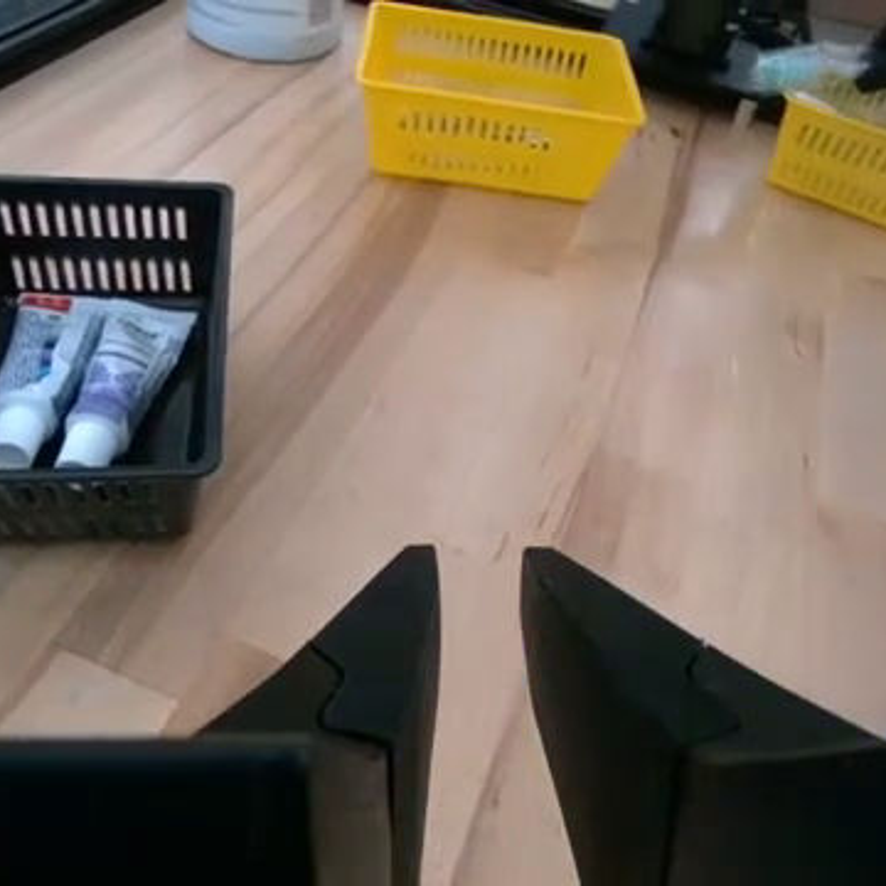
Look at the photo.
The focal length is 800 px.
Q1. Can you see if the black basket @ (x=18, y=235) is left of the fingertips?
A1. yes

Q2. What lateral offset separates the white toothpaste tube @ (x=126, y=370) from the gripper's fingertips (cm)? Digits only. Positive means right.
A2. -11.6

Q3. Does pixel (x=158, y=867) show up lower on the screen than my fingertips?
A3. yes

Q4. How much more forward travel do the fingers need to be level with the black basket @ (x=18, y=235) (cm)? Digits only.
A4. 24.1

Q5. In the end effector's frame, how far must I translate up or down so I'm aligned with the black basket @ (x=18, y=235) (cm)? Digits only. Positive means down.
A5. -2.8

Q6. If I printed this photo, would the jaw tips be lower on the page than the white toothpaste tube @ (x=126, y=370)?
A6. yes

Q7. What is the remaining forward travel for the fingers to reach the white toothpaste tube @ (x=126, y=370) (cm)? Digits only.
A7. 19.1

